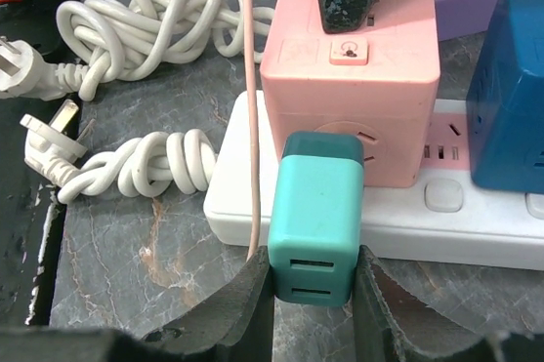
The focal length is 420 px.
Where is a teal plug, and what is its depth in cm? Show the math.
Position in the image: (319, 185)
Edge pixels: (308, 303), (323, 132)
Span in pixels = √((323 - 308)² + (303 - 132)²) = 172 px
Physical span ≈ 5.6 cm
Distance from the camera = focal length · physical span / span in pixels = 420 · 5.6 / 172 = 13.7 cm
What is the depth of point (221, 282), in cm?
19.5
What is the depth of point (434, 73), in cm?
13.4
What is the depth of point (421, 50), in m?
0.14
